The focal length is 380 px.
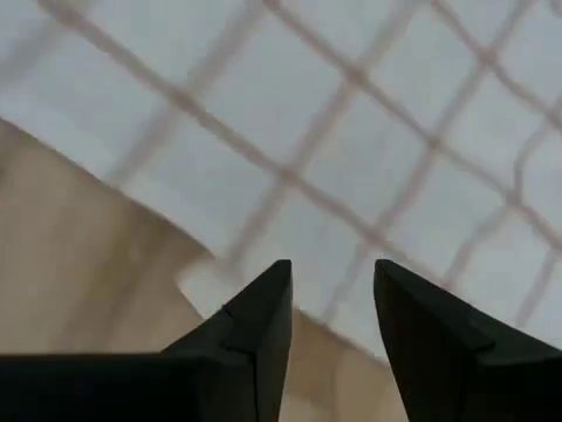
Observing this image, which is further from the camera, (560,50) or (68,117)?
(560,50)

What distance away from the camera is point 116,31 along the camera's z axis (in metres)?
0.176

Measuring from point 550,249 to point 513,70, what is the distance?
0.114 meters

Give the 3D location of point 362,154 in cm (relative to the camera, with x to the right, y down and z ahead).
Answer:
(4.3, -3.0, 19.9)

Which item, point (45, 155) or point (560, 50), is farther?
point (560, 50)

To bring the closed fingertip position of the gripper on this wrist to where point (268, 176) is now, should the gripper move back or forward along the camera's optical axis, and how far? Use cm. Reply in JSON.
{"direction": "forward", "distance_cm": 7.9}

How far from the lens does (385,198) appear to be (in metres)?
0.200

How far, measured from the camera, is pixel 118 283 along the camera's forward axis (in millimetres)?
172

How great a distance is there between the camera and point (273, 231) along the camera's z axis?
0.187 m

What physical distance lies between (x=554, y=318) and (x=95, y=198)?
0.878ft

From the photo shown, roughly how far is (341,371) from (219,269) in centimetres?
8.1

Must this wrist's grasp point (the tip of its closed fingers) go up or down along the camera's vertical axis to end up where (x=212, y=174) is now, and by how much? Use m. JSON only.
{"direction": "up", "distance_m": 0.038}

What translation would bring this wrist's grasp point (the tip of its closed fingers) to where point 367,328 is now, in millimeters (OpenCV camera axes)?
(29, 41, 87)

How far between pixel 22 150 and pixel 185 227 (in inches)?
2.94

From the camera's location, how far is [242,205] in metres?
0.184

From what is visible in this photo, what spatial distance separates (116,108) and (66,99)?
0.020 metres

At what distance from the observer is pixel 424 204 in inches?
8.10

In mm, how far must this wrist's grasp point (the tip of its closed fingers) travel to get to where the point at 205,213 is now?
90

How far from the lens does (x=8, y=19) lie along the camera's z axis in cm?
16.8

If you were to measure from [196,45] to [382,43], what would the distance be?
10.0 cm

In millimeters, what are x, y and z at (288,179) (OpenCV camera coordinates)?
(4, -15, 189)

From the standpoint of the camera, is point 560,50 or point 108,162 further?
point 560,50

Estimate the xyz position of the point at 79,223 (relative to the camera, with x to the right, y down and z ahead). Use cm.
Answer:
(-8.8, 0.5, 17.0)

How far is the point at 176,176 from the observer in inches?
7.01

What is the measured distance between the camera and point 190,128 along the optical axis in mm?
181
